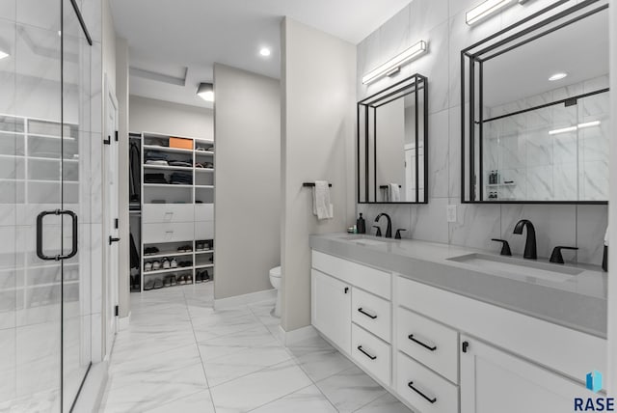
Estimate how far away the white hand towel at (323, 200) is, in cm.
250.6
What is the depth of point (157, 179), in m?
4.012
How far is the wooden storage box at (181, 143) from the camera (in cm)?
422.3
